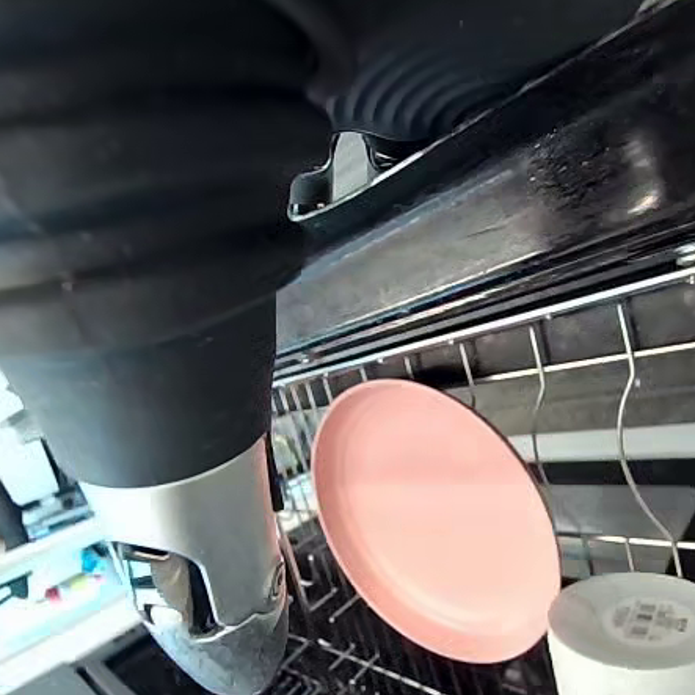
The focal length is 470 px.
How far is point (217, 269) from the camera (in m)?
0.103
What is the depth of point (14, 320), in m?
0.095
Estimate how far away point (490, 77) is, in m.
0.150
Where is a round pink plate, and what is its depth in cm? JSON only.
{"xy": [429, 518], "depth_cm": 36.3}
